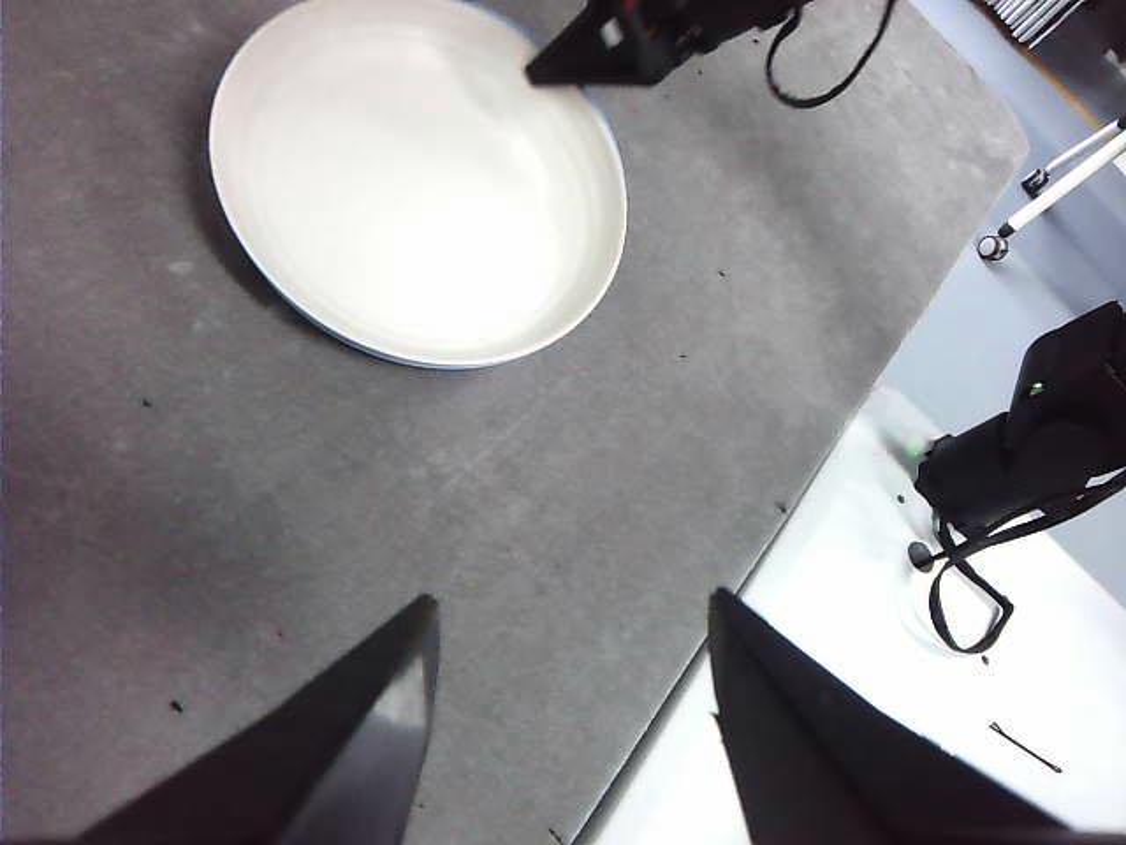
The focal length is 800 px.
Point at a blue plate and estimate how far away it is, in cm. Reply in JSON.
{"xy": [414, 356], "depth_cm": 37.4}
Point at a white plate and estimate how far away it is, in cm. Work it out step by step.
Position in the image: (414, 175)
Edges: (213, 184), (625, 184)
Size in pixels = 625 - 213 = 412 px
True size: about 22.5 cm
Depth = focal length * true size / size in pixels = 800 * 22.5 / 412 = 43.7 cm
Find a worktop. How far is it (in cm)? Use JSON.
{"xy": [266, 492], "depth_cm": 33.7}
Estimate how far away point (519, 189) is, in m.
0.466
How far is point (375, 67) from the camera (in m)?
0.439
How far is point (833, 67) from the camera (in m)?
0.704
